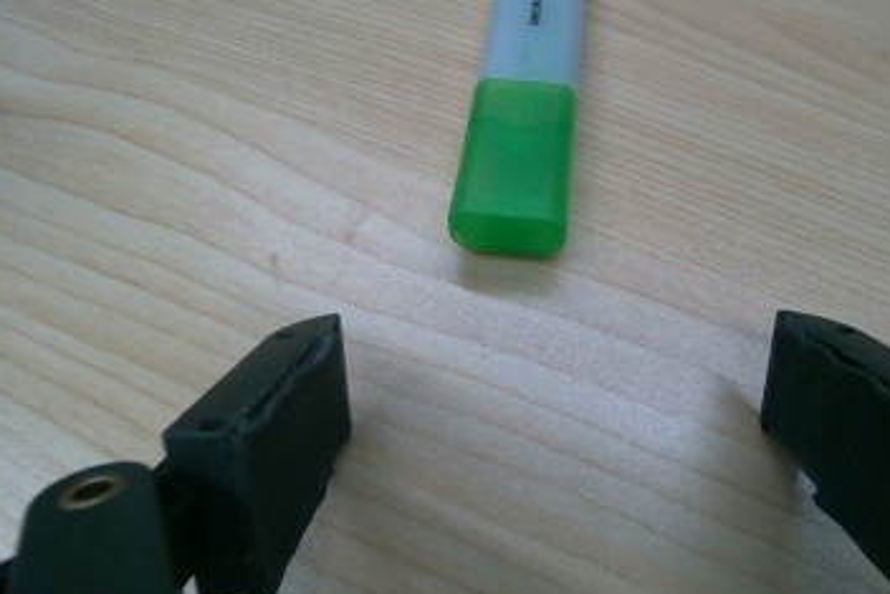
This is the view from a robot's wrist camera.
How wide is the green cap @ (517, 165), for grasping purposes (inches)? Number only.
1
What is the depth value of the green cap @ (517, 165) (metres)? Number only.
0.11
